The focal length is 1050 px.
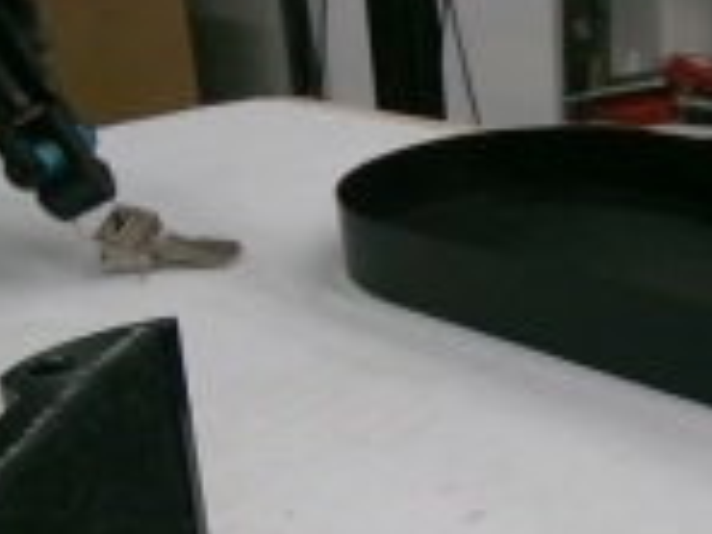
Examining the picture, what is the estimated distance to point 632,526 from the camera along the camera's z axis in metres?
0.227

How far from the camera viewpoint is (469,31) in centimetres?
244.7

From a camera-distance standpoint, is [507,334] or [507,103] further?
[507,103]

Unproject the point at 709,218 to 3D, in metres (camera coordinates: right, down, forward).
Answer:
(0.147, -0.021, 0.419)

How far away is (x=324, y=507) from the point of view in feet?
0.833

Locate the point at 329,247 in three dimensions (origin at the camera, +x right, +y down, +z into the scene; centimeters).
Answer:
(-0.9, -0.8, 44.2)

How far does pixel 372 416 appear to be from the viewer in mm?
295

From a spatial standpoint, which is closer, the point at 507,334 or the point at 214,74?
the point at 507,334

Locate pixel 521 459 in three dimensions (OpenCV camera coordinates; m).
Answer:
(0.042, 0.049, 0.261)

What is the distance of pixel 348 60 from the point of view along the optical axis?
183.7 cm

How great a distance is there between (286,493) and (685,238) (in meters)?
0.216

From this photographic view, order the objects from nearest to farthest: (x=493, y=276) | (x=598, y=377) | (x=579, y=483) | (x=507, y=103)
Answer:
(x=579, y=483), (x=598, y=377), (x=493, y=276), (x=507, y=103)

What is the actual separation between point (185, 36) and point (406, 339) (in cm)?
195.6

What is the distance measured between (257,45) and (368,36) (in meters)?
0.639

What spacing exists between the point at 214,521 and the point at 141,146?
0.442 metres

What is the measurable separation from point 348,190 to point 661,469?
0.212 meters

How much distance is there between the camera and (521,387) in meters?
0.299

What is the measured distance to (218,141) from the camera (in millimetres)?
659

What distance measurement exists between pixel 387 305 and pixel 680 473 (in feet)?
0.487

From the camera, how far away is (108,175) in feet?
1.457

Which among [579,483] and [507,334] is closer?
[579,483]

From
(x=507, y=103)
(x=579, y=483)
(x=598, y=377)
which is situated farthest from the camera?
(x=507, y=103)

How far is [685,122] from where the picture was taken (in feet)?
9.303
